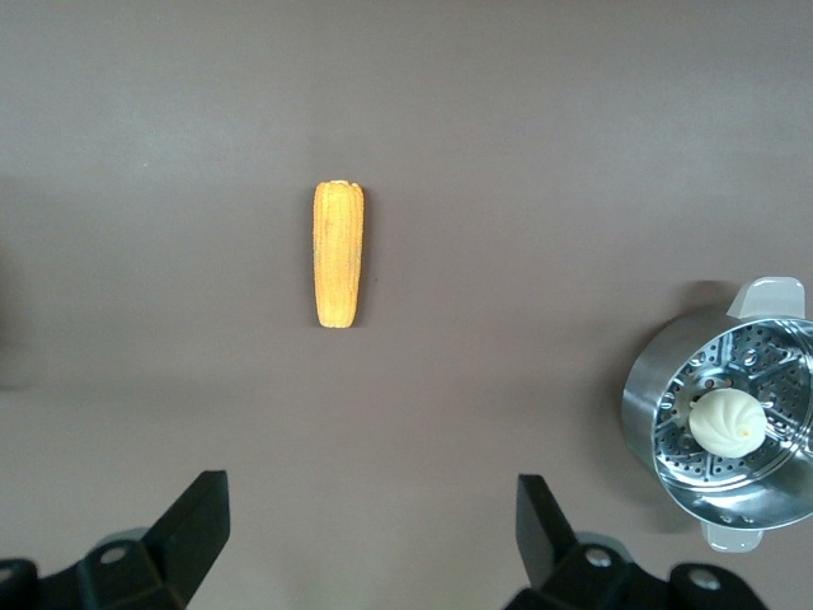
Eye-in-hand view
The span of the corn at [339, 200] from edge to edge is 0.048 meters.
